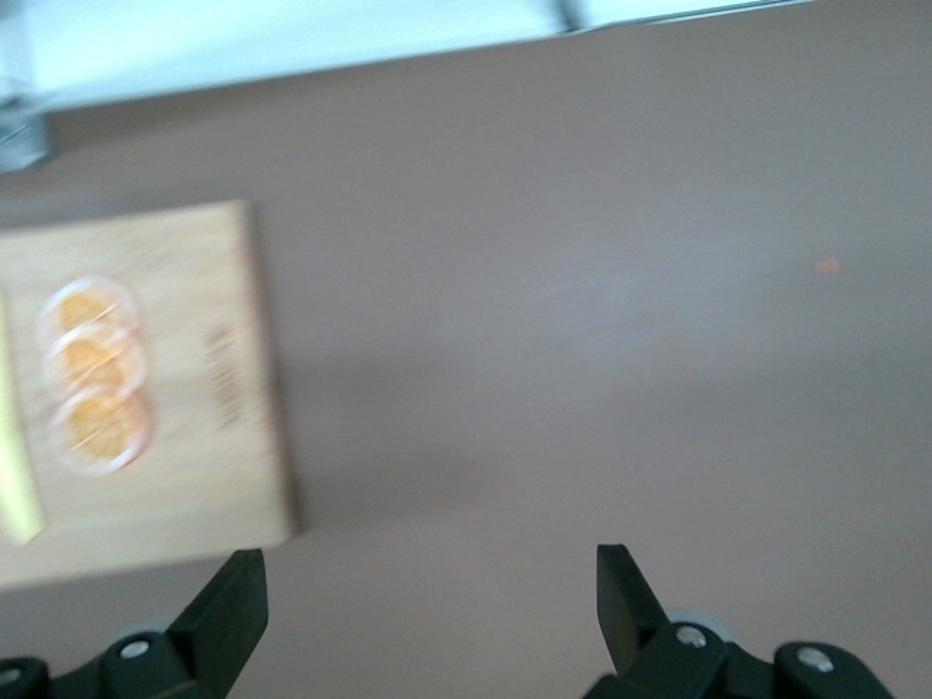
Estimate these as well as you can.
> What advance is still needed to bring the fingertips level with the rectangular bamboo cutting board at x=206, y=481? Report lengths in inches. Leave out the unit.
8.6
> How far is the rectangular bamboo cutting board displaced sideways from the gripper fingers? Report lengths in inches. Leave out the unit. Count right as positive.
-6.6
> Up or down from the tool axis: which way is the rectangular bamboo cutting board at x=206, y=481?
down
